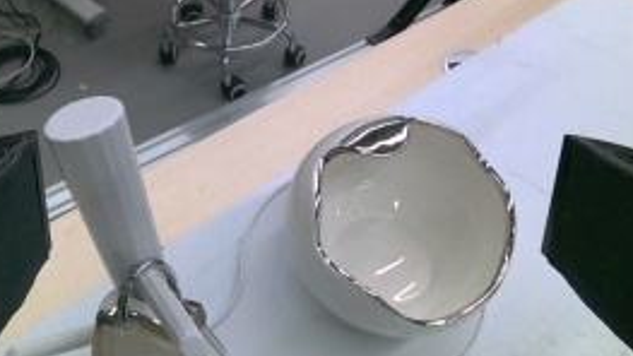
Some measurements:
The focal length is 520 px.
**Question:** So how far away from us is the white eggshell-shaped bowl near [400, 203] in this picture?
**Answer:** approx. 36.3 cm

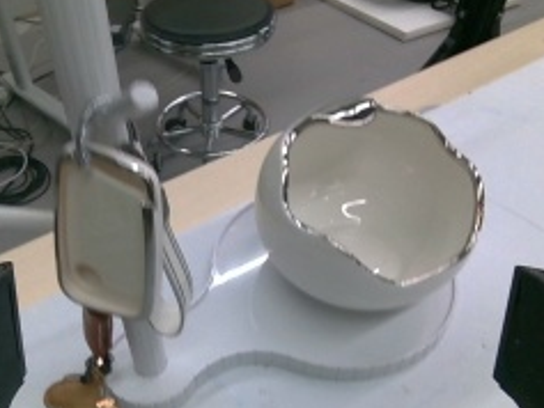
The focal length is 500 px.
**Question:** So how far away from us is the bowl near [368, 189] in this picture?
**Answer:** approx. 34.9 cm

